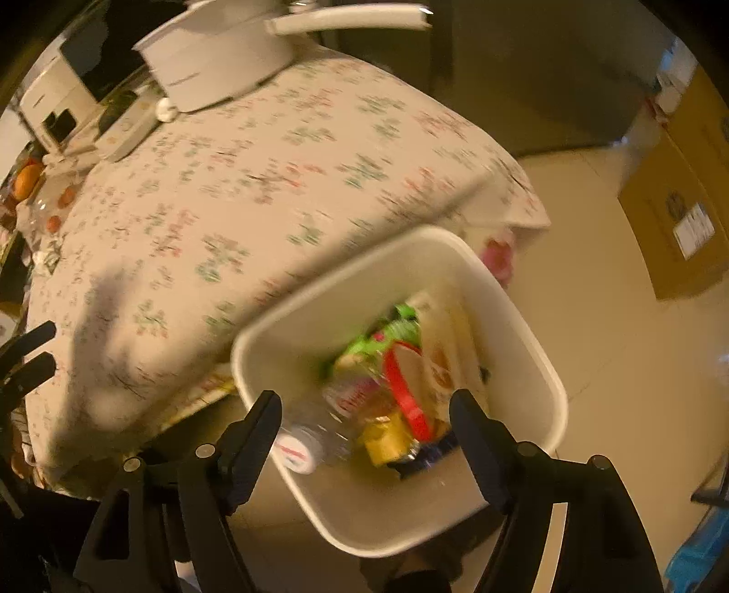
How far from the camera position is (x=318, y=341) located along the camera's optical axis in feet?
1.045

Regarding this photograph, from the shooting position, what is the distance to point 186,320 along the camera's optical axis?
176 mm

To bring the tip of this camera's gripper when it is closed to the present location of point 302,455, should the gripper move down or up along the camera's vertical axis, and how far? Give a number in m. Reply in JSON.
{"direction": "down", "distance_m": 0.053}

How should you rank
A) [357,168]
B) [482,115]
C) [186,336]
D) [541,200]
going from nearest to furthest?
[186,336]
[357,168]
[482,115]
[541,200]

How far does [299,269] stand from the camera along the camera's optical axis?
0.184 meters

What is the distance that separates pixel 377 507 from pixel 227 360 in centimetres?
21.0

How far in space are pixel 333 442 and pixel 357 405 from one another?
0.040 metres

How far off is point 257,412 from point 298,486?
0.428 feet

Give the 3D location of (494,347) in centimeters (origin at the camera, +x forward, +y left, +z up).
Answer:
(24.9, -12.3, -2.6)

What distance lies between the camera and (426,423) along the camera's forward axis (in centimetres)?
25.9

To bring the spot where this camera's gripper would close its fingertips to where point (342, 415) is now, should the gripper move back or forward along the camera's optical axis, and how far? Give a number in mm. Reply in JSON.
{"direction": "forward", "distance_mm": 66}

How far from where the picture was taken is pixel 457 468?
25.1cm

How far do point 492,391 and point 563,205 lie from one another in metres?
0.540

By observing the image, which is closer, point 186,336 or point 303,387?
point 186,336

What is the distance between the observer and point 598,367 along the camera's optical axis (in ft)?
1.352

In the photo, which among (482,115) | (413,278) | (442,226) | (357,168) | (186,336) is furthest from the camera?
(482,115)

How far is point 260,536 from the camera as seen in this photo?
398 millimetres

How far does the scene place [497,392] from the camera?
0.904 ft

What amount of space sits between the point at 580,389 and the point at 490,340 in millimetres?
347

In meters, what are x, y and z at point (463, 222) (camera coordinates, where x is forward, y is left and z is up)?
(0.234, -0.088, 0.089)

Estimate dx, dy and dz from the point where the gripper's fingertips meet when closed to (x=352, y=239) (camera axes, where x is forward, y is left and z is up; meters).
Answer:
(0.057, 0.010, 0.092)

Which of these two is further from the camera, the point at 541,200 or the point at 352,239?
the point at 541,200

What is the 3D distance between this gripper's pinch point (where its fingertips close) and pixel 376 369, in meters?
0.172

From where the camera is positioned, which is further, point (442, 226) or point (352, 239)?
point (442, 226)

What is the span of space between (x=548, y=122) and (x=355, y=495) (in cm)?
79.5

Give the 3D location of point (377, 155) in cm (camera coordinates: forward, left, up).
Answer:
(20.0, -0.9, 13.4)

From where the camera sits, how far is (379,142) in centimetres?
20.5
